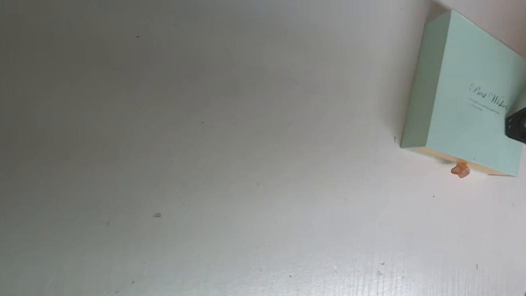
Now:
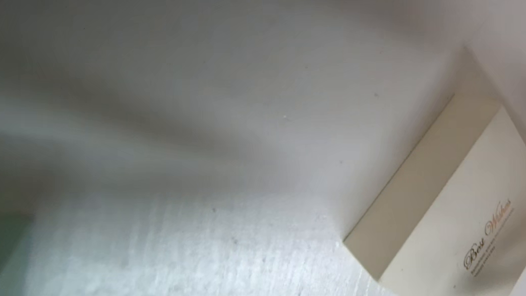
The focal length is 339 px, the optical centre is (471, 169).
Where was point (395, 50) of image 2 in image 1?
[499, 4]
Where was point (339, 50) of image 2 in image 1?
[479, 6]
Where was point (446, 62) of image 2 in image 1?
[521, 9]
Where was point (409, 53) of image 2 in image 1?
[504, 6]
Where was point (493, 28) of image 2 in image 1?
out of view
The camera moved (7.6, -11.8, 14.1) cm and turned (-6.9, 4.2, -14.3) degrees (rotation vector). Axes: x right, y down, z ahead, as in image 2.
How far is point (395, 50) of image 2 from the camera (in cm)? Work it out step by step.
Same point in image 1: (499, 4)
Lens distortion: small, but non-square pixels can throw off triangulation
Depth by eye ≈ 15.2 cm
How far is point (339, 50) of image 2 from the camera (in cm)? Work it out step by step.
Same point in image 1: (479, 6)
Lens distortion: small, but non-square pixels can throw off triangulation
Depth by eye ≈ 13.6 cm
